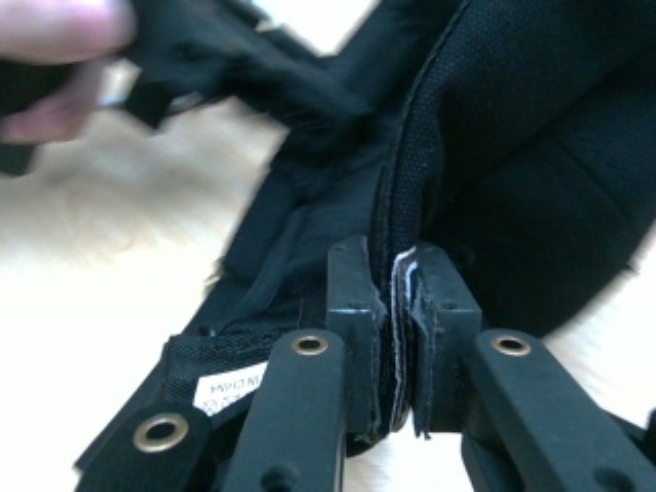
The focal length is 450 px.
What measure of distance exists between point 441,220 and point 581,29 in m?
0.057

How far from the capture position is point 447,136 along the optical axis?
0.306 feet

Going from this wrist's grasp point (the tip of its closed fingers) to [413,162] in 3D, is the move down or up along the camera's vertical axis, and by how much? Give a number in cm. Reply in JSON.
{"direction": "up", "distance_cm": 2.3}

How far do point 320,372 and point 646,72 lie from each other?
9.0 cm

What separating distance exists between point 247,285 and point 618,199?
0.131m

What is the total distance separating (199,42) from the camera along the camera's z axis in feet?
0.419

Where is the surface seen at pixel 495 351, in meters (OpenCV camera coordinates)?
(0.026, 0.016, 0.068)

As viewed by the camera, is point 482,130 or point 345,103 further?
point 345,103

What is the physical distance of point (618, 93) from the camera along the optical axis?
92 millimetres

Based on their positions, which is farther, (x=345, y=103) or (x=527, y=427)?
(x=345, y=103)

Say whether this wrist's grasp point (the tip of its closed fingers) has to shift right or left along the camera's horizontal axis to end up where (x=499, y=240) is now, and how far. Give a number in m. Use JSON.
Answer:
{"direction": "right", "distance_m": 0.032}

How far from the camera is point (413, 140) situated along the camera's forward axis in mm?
87

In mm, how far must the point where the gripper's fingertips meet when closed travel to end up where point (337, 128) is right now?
81

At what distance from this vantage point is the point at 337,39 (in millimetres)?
290

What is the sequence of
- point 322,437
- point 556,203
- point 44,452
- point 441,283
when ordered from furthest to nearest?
point 44,452 → point 556,203 → point 441,283 → point 322,437

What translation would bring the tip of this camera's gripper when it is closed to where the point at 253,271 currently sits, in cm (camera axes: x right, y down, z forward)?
(-4.3, 0.4, 7.0)

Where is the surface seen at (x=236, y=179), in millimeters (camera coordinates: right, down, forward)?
(-45, -33, 222)

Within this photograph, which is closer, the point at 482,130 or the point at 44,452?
the point at 482,130

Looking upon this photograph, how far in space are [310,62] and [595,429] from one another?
0.188 metres

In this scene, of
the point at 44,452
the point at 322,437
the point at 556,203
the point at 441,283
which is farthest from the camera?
the point at 44,452

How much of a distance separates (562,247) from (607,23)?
0.183 feet

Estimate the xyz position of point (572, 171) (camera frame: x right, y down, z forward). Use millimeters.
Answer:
(56, -17, 99)

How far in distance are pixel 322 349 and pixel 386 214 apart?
0.031 m

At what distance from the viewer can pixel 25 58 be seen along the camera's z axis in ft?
0.489

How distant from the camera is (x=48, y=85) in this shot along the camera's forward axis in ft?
0.545

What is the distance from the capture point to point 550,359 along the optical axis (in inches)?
2.57

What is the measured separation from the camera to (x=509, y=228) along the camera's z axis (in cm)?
11.3
